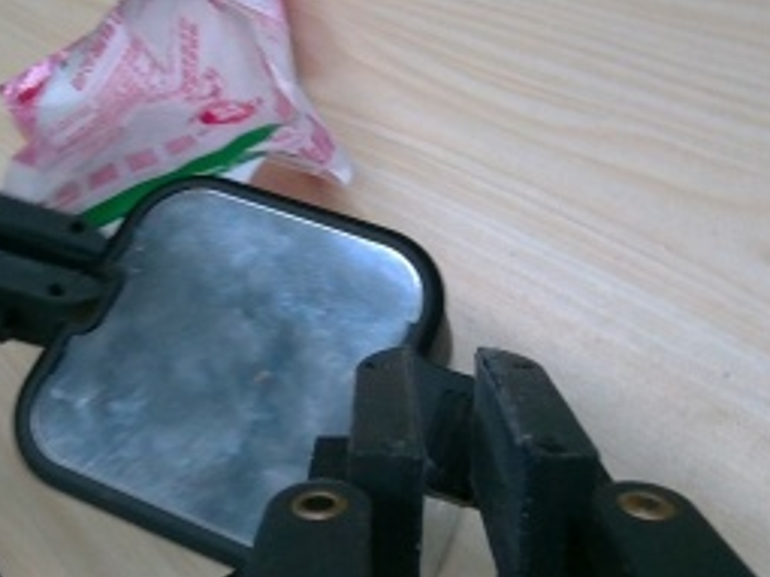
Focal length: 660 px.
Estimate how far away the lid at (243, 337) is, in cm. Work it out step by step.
Real span ≈ 7.8 cm
Edges: (130, 520), (321, 212)
Span in pixels = √((321 − 130)² + (520 − 212)²) = 362 px
Depth = focal length × real span / span in pixels = 660 × 7.8 / 362 = 14.2 cm
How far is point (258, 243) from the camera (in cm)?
15.1
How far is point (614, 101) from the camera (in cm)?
25.2
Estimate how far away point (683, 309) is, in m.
0.211
